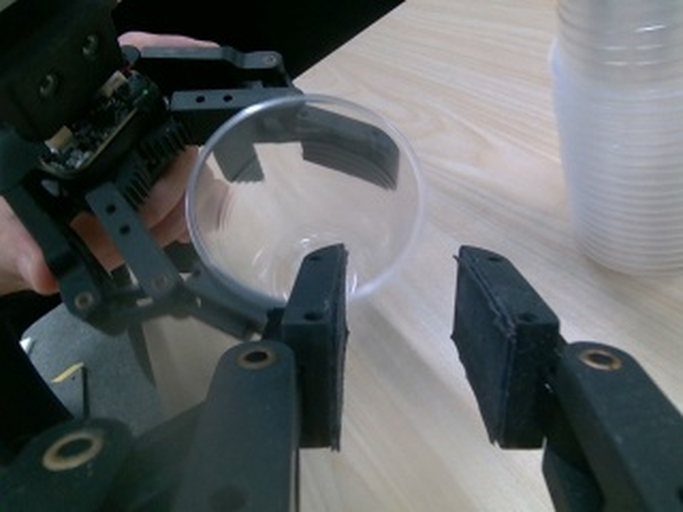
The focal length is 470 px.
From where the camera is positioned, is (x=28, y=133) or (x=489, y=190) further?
(x=489, y=190)

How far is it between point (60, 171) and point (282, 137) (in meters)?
0.072

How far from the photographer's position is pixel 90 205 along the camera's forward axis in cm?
15.1

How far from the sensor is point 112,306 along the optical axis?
0.140 m

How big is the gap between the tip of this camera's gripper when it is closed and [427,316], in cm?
12.7

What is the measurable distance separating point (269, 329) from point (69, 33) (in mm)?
112

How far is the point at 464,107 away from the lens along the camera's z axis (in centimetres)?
33.6

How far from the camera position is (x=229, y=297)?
0.135m

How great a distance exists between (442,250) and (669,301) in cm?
10.9

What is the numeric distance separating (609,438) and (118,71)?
186 millimetres

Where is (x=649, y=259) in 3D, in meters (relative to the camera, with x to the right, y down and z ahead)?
(0.129, 0.001, 0.187)

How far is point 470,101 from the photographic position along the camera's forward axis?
337mm

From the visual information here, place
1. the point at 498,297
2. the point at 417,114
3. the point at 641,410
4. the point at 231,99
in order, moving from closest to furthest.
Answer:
the point at 641,410, the point at 498,297, the point at 231,99, the point at 417,114

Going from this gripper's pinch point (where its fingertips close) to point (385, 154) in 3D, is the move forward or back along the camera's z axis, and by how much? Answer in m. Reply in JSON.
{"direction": "forward", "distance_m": 0.047}

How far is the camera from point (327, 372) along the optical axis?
0.252 feet

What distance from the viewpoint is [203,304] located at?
13.9 centimetres

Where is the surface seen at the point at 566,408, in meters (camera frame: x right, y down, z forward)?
(0.034, 0.023, 0.069)

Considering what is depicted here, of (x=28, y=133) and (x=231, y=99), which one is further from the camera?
(x=231, y=99)

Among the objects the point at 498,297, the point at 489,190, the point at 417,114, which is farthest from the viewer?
the point at 417,114

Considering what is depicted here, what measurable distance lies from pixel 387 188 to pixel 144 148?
8.9cm

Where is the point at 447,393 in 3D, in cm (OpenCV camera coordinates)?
(4.7, 6.0, 20.2)

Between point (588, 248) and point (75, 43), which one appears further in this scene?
point (588, 248)

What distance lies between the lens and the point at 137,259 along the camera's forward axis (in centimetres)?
14.2

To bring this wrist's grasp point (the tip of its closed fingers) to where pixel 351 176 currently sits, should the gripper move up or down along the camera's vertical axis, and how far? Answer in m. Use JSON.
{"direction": "up", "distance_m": 0.036}

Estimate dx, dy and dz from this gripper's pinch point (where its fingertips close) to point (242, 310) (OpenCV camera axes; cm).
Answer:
(-4.2, 0.9, 2.1)

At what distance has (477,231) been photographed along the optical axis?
25.4 centimetres

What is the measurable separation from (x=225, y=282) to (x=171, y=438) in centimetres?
7.1
